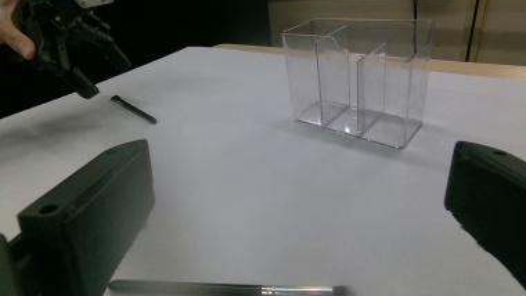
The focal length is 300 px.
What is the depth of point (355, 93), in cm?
27.4
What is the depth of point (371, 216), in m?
0.213
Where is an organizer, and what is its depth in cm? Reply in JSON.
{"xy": [357, 60], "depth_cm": 25.6}
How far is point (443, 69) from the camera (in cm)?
44.4
